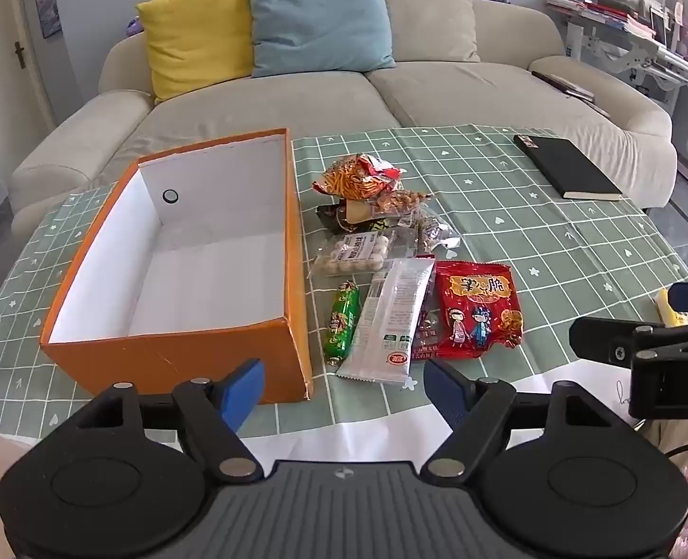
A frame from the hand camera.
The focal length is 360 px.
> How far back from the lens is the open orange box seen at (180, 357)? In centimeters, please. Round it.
Approximately 22 centimeters.
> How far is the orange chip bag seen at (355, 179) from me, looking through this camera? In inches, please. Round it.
Somewhere near 16 inches.
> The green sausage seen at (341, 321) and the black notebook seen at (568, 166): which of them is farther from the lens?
The black notebook is farther.
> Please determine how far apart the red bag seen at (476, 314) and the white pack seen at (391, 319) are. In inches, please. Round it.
Approximately 3 inches.
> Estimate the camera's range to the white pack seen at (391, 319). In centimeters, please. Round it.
Its depth is about 32 centimeters.
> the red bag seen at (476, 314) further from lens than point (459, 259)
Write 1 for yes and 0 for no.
0
